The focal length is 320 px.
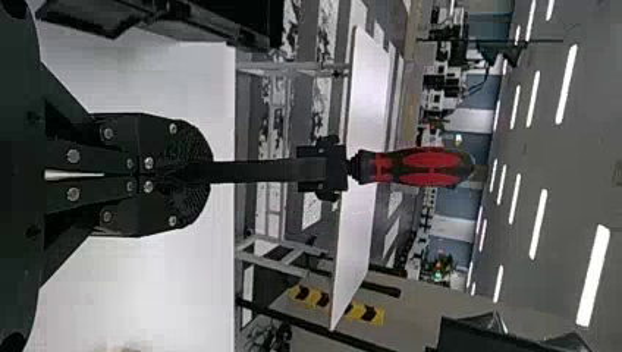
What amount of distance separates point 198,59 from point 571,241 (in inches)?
206.66

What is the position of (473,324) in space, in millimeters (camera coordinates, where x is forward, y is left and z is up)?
(1580, -811, -755)

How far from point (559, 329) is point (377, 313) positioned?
1.364m

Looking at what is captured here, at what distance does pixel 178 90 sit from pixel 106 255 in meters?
0.229

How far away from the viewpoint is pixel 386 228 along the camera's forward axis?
23.190 ft

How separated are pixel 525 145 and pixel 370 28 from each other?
5788 mm

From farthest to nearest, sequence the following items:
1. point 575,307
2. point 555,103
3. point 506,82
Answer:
point 506,82, point 555,103, point 575,307

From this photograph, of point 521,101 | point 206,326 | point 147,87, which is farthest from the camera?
point 521,101

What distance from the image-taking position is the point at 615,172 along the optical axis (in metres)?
3.273

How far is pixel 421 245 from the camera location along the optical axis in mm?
11495

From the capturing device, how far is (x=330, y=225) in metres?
3.434

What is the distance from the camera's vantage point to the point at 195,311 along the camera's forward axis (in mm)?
531

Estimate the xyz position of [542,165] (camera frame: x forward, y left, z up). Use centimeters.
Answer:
(598.3, -438.0, 18.2)

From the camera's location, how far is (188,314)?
515mm

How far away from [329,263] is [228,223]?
8.399ft

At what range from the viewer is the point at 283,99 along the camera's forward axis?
2.202 meters

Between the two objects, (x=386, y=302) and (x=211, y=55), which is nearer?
(x=211, y=55)

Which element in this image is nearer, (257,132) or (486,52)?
(257,132)

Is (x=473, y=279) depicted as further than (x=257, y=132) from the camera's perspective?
Yes

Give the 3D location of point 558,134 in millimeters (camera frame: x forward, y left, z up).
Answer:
(5324, -4174, 683)

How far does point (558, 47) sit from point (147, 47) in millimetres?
7864

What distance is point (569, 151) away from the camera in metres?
4.716

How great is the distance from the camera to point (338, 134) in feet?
10.729
